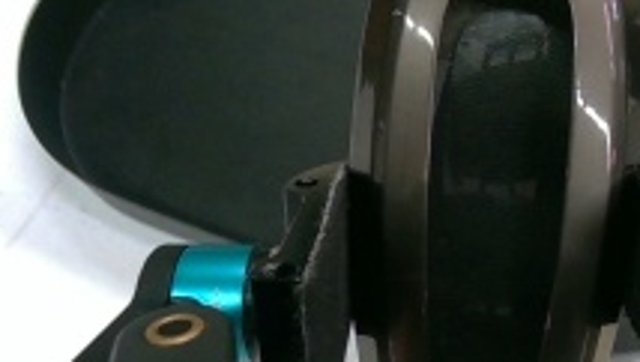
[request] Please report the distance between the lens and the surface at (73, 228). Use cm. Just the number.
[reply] 26.7
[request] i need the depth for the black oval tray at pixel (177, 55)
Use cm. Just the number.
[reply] 29.6
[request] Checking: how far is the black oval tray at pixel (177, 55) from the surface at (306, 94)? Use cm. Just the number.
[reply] 6.1
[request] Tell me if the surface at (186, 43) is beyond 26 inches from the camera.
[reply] No.
